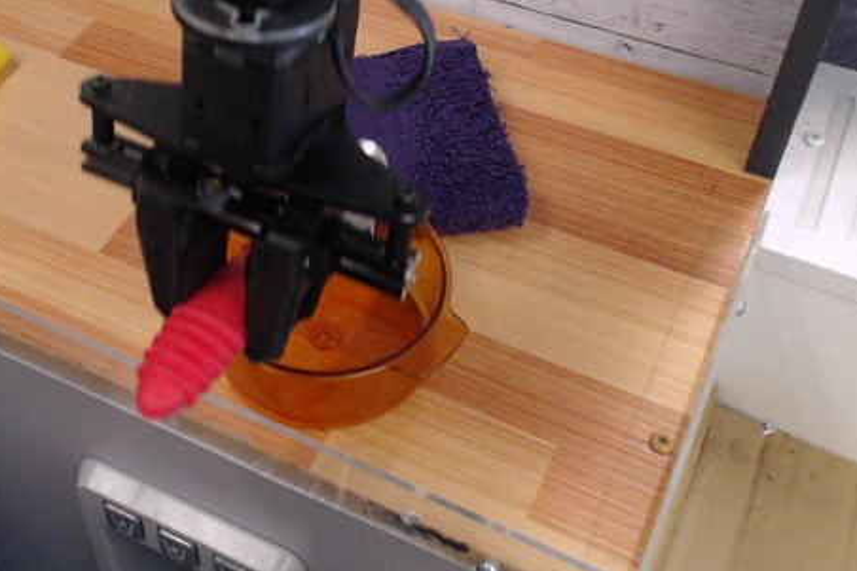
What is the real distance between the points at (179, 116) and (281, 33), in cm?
5.7
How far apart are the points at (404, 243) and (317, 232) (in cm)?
2.3
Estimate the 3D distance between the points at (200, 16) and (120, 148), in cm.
7.4
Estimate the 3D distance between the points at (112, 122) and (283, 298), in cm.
7.0
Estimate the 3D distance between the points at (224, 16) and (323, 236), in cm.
6.9
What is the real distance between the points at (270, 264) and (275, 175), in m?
0.026
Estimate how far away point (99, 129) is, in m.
0.323
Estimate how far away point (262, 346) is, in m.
0.323
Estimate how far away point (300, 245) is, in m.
0.294
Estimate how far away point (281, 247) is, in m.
0.296
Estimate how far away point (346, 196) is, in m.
0.286
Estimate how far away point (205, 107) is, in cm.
28.7
